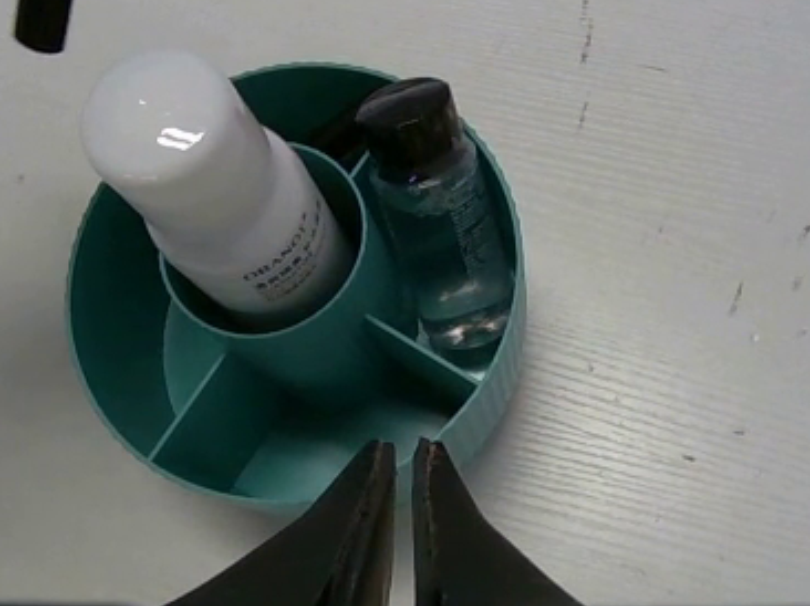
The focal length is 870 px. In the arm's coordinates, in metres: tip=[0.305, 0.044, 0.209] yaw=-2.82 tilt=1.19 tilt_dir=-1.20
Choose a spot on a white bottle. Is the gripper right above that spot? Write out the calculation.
White bottle: at (209, 180)
Spot straight below the gripper: (487, 560)
Error right in the image ≈ -0.048 m
Error up in the image ≈ 0.068 m
Image right, in the arm's axes = (cos(yaw), sin(yaw)) = (cos(-2.82), sin(-2.82)) = (-0.949, -0.316)
Image up, in the arm's axes = (-sin(yaw), cos(yaw)) = (0.316, -0.949)
Move = error right × image right + error up × image up = -0.048 × (-0.949, -0.316) + 0.068 × (0.316, -0.949) = (0.067, -0.049) m
New position = tip + move = (0.305, 0.044) + (0.067, -0.049) = (0.372, -0.005) m
Length of the move = √(0.067² + (-0.049)²) = 0.083 m
Lined up (within 0.02 m)? 0.083 ≥ 0.02, so no
